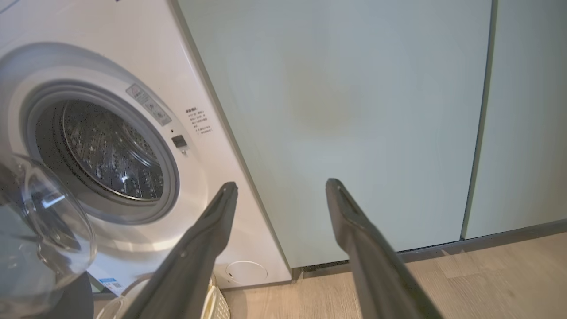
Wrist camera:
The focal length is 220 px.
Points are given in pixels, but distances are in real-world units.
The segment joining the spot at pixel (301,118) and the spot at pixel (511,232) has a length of 62.3cm.
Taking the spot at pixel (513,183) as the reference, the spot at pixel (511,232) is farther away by 10.6cm.
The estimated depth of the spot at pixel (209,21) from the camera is 28.6cm.
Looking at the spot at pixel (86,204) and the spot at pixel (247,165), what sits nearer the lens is the spot at pixel (247,165).
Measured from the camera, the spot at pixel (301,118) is 35.1cm away.
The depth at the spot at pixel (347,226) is 7.6cm.
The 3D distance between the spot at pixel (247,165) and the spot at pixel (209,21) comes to 22.8cm.
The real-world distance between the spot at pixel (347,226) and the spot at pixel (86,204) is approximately 63.9cm.
